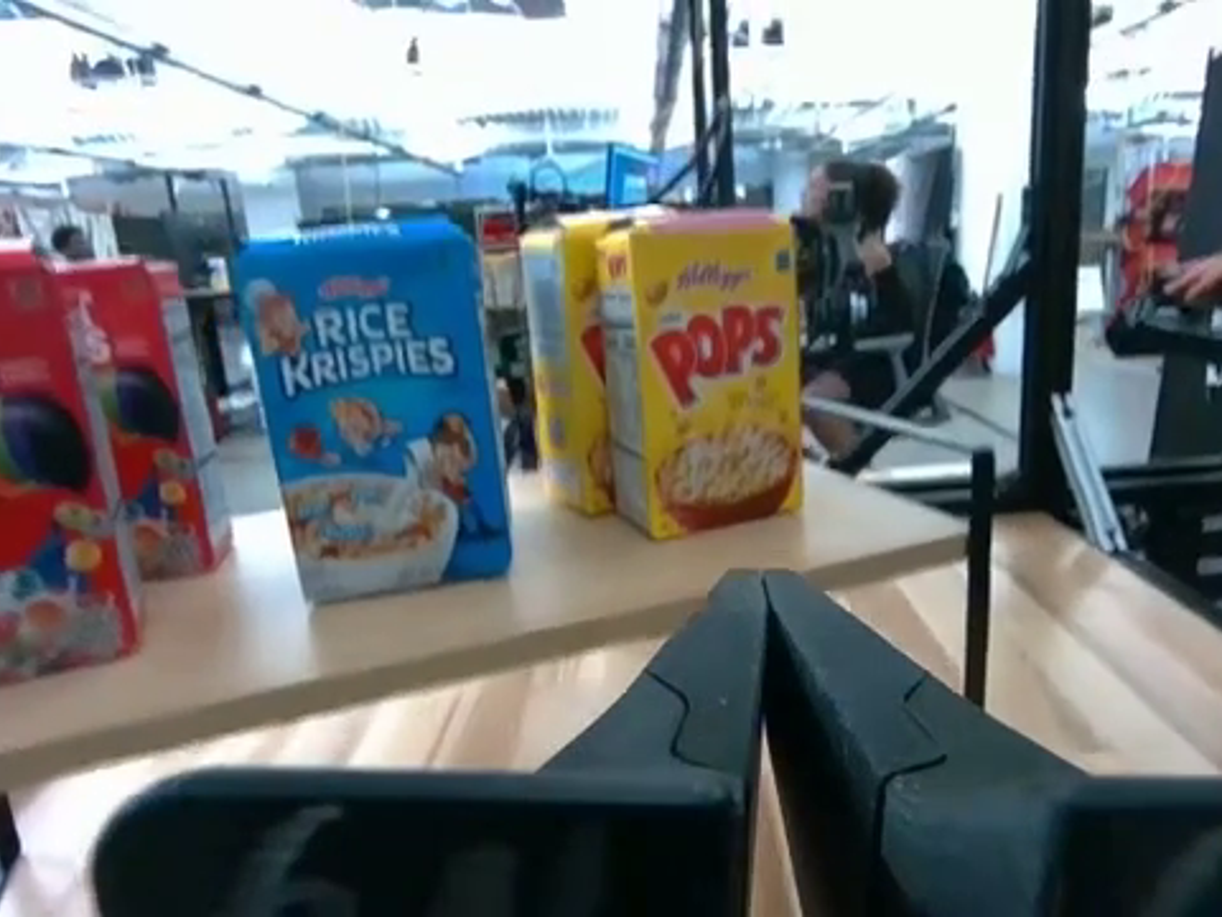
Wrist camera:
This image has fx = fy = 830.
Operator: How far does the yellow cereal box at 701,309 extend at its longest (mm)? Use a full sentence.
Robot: Tip to tip, the yellow cereal box at 701,309 measures about 124 millimetres.
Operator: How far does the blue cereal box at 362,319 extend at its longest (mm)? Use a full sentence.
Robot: Tip to tip, the blue cereal box at 362,319 measures about 122 millimetres.
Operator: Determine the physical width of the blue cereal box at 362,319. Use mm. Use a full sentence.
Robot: From the image, the width of the blue cereal box at 362,319 is estimated at 74 millimetres.
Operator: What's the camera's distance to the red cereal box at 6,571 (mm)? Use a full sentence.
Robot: The depth of the red cereal box at 6,571 is 232 millimetres.
